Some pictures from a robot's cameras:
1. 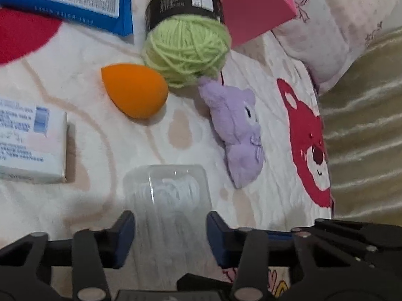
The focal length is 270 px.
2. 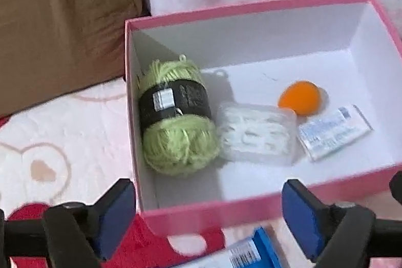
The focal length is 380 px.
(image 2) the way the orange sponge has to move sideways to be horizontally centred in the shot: left.
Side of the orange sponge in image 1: left.
